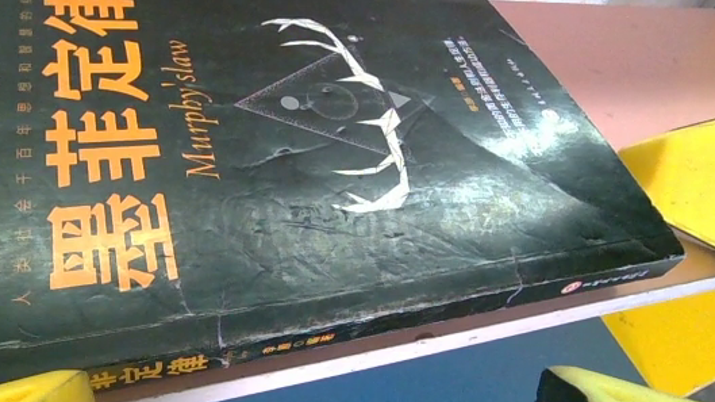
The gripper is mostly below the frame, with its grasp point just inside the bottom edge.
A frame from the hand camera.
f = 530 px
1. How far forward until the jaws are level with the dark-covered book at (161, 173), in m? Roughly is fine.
About 0.05 metres along the axis.
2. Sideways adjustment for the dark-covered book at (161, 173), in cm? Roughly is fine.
Something like 4 centimetres left.
